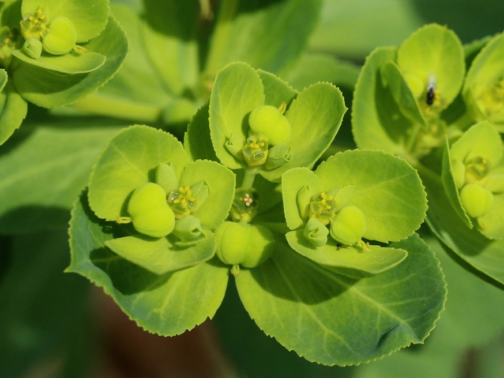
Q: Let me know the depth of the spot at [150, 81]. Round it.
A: ~12 centimetres
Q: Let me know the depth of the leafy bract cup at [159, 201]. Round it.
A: ~9 centimetres
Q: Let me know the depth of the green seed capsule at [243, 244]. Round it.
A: ~9 centimetres
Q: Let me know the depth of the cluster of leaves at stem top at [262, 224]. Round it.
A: ~9 centimetres
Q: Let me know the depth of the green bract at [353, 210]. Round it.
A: ~9 centimetres
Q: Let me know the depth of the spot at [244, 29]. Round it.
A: ~12 centimetres
